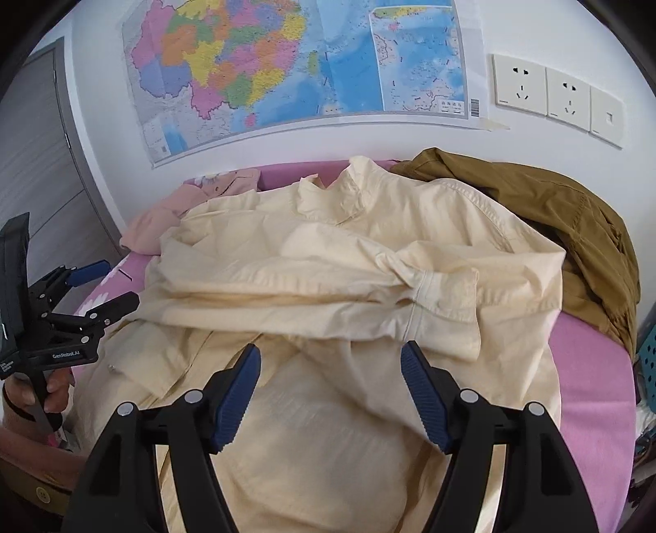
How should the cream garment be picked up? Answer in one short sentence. Pinch a raised fold gently and lift slowly so the fabric doesn't snag.
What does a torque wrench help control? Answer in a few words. How tightly a bolt is turned
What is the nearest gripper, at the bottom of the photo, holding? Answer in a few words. Nothing; its jaws are open.
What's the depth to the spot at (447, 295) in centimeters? approx. 20.4 cm
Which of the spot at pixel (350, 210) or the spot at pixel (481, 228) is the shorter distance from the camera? the spot at pixel (481, 228)
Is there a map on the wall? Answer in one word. Yes
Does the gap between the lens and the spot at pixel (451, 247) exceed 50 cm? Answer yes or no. no
